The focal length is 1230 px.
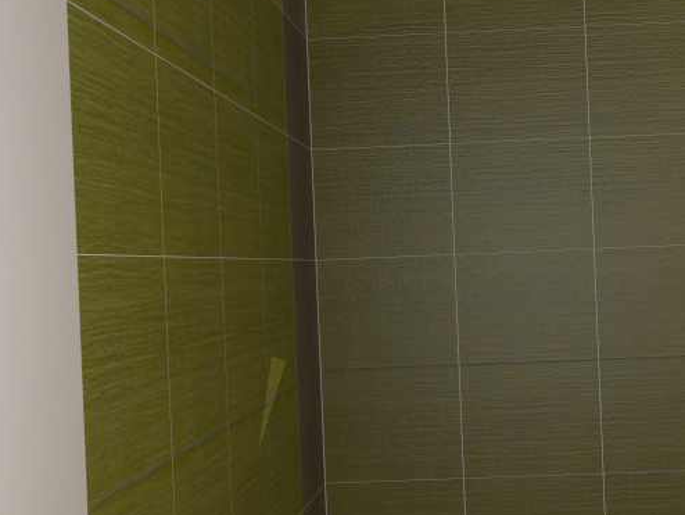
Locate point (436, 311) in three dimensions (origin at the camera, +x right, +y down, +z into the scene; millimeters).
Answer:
(351, 203, 4591)

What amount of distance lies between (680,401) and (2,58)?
10.8ft

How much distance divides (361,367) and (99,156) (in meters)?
2.56

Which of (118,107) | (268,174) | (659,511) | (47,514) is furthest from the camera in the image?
(659,511)

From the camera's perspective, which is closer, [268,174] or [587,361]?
[268,174]

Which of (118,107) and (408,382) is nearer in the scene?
(118,107)

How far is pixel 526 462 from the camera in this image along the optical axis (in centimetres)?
455

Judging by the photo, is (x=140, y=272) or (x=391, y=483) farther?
(x=391, y=483)

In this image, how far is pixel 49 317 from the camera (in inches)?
75.7

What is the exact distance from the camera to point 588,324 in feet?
14.8

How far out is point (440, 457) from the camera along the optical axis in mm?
4589

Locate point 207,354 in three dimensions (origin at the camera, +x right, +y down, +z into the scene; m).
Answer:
(-0.31, 0.23, 2.90)

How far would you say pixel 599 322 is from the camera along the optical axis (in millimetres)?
4514

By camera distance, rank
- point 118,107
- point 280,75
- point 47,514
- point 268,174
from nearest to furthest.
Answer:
point 47,514 → point 118,107 → point 268,174 → point 280,75

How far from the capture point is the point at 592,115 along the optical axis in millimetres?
4523

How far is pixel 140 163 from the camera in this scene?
2435 mm

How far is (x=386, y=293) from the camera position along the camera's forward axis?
4.62 m

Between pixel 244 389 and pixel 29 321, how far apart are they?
4.87 feet

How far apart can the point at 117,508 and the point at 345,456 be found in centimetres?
248

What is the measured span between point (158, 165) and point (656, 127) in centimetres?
249

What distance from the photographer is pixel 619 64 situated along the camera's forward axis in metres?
4.51

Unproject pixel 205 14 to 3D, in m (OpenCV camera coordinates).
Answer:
(-0.33, -0.59, 3.04)

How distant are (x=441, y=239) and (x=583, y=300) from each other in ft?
1.89
